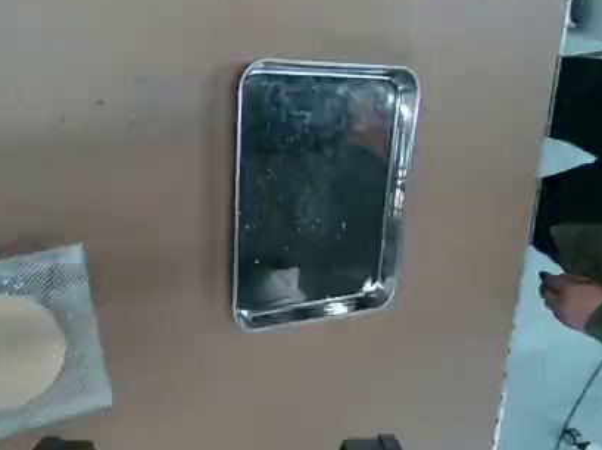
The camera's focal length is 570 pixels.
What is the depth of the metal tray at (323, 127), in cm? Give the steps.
Actual size ≈ 26.4 cm
Edges: (318, 318), (330, 63)
Size in pixels = √((330 - 318)² + (318 - 63)²) = 255 px
Depth = focal length · actual size / size in pixels = 570 · 26.4 / 255 = 59.0 cm
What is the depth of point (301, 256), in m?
0.60
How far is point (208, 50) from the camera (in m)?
0.50
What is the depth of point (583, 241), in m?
0.85
